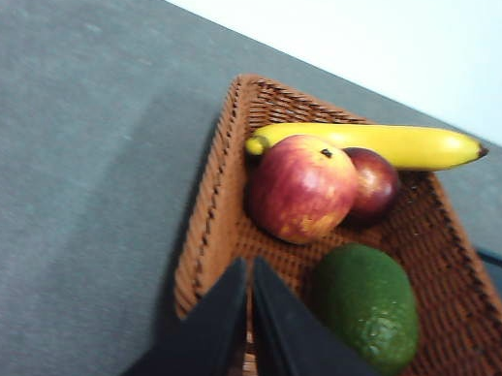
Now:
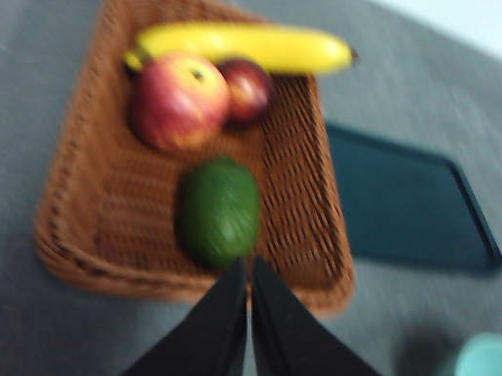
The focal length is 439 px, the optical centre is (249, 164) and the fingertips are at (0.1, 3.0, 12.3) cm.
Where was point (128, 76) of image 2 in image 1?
[246, 166]
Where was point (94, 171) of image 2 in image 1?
[226, 244]
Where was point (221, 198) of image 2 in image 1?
[370, 282]
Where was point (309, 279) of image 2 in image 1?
out of view
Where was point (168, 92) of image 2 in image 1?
[298, 168]
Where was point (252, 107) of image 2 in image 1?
[378, 196]
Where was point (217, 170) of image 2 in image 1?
[359, 250]
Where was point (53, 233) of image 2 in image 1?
[197, 291]
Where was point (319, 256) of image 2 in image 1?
out of view
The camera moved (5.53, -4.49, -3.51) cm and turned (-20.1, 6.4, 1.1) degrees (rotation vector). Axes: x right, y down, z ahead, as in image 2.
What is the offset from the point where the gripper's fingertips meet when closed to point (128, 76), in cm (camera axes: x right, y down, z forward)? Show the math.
Match in image 1: (246, 166)
Lens distortion: small
With the camera's turn undone = (246, 166) rotated by (20.1, -6.4, -1.1) degrees = (193, 5)
Parallax in y = 5 − 76 = -71 px
Pixels from centre = 5 − 164 = -159 px
Depth = (focal length × move down − pixels from centre × move ahead) ÷ parallax = (439 × (-4.49) − (-159) × (-3.51)) ÷ (-71) = (-1971.11 − 558.09) ÷ (-71) = -2529.2 ÷ (-71) = 35.6 cm
Right of the camera = (x − centre x) × depth ÷ focal length = (128 − 249) × 35.6 ÷ 439 = -9.8 cm
Down from the camera = (y − centre y) × depth ÷ focal length = (76 − 164) × 35.6 ÷ 439 = -7.1 cm
From the fingertips = (right, down, depth) − fingertips = (-9.8, -7.1, 35.6) − (0.1, 3.0, 12.3) = (-9.9, -10.1, 23.3) cm
Between the fingers? no
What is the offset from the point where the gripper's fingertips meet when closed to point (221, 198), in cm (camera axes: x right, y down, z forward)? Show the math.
Match in image 1: (370, 282)
Lens distortion: small
With the camera's turn undone = (370, 282) rotated by (20.1, -6.4, -1.1) degrees = (316, 122)
Parallax in x = 316 − 221 = 95 px
Pixels from centre = 316 − 249 = 67 px
Depth = (focal length × move right − pixels from centre × move ahead) ÷ parallax = (439 × 5.53 − 67 × (-3.51)) ÷ 95 = (2427.67 − (-235.17)) ÷ 95 = 2662.84 ÷ 95 = 28.0 cm
Right of the camera = (x − centre x) × depth ÷ focal length = (221 − 249) × 28.0 ÷ 439 = -1.8 cm
Down from the camera = (y − centre y) × depth ÷ focal length = (198 − 164) × 28.0 ÷ 439 = 2.2 cm
From the fingertips = (right, down, depth) − fingertips = (-1.8, 2.2, 28.0) − (0.1, 3.0, 12.3) = (-1.9, -0.8, 15.7) cm
Between the fingers? no
